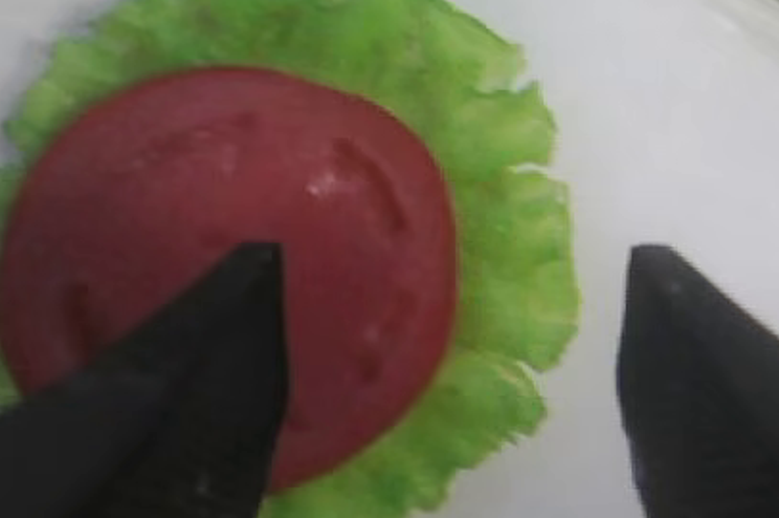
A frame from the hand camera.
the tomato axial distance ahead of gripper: 1.9 inches
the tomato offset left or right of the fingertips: left by 1.8 inches
